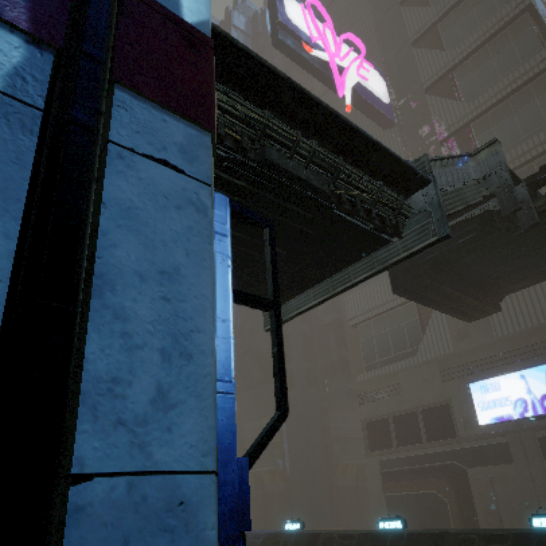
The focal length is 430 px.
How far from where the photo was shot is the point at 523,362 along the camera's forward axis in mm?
25937

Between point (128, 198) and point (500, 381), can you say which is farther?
point (500, 381)

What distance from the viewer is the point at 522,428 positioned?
2475 cm

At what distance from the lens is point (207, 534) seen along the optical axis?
213 centimetres

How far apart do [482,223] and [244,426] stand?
37.1 meters

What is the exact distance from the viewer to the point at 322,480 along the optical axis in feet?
123

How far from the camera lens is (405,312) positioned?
114 ft

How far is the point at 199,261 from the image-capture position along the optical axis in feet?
9.52

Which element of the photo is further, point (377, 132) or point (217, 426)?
point (377, 132)

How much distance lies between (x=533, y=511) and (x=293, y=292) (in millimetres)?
22976

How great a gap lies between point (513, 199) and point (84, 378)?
1337cm

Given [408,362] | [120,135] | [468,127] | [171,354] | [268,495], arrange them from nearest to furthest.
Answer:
[171,354] → [120,135] → [408,362] → [468,127] → [268,495]

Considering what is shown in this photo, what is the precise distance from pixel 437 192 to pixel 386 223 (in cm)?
123

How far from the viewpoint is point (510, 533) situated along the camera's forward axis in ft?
39.3

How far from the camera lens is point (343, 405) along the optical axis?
43338 millimetres

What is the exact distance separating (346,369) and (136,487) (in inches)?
1606

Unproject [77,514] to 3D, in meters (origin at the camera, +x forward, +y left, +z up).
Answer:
(1.82, 0.87, -1.07)

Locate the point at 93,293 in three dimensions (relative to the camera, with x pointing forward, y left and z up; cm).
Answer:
(233, 96, -12)

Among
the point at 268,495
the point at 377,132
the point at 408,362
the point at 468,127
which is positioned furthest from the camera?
the point at 377,132

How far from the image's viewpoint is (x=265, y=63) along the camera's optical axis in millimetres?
6288

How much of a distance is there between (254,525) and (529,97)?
43.3 metres

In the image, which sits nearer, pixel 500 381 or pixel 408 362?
pixel 500 381

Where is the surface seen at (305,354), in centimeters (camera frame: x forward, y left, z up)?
(4336, -341, -847)
